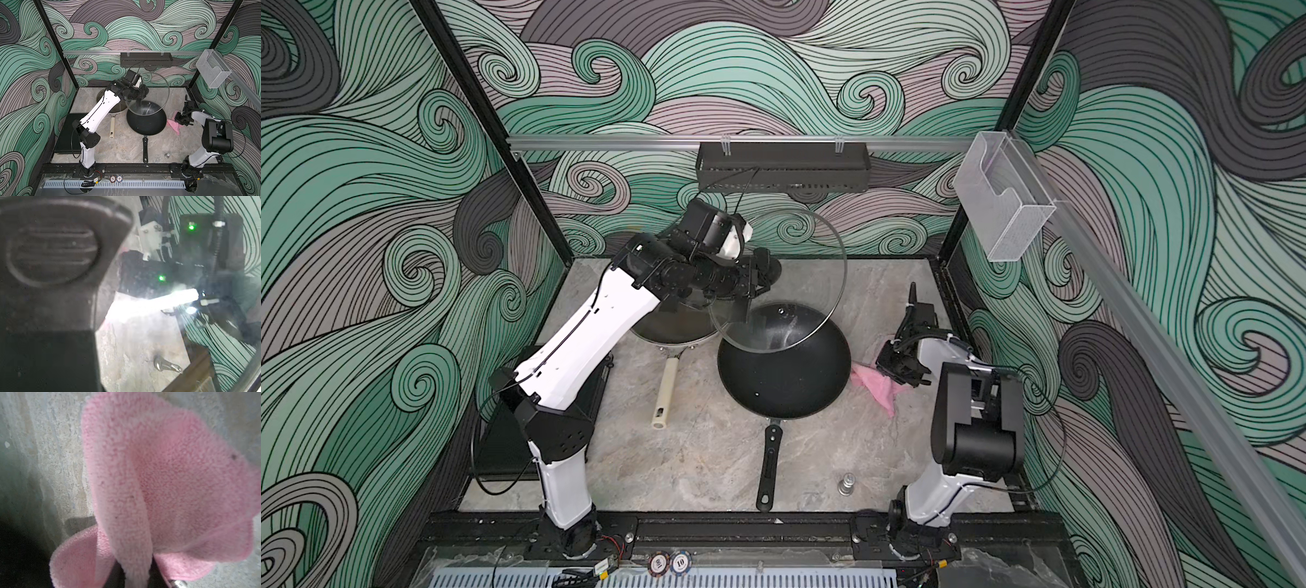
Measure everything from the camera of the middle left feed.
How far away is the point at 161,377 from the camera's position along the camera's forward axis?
0.63m

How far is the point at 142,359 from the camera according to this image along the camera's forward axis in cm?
59.1

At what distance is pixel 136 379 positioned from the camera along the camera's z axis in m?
0.58

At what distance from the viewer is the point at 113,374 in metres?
0.53
